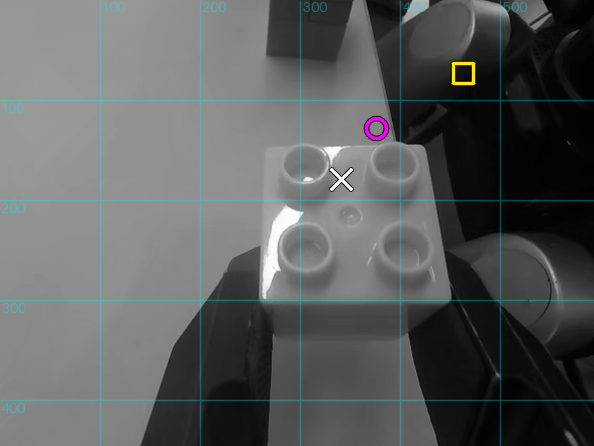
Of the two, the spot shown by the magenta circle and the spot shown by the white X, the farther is the spot shown by the magenta circle.
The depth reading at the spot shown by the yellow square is 34.3 cm.
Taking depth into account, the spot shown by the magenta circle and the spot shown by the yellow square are 22.5 cm apart.
